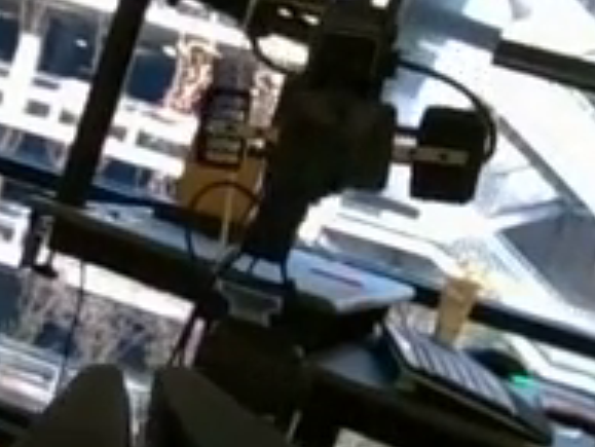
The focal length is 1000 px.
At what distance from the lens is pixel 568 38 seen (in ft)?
9.986

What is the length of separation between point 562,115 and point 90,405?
3082 millimetres

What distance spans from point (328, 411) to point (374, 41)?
2.053 ft

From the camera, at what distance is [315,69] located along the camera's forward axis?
0.730 m

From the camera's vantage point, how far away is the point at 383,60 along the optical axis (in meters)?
0.728

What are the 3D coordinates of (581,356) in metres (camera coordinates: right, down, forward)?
(0.776, 0.382, 3.125)

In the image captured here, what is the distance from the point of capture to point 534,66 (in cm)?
305.7

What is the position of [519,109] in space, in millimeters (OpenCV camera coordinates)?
(596, -322, 3066)

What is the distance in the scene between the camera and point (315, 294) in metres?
1.308

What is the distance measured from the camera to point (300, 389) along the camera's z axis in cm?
79.8

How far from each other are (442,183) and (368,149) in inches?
2.48

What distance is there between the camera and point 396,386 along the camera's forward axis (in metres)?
1.279

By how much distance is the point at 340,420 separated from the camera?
1.238m

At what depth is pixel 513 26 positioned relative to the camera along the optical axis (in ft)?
9.988

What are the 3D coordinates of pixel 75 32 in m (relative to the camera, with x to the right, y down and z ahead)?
(-0.711, -0.614, 3.139)
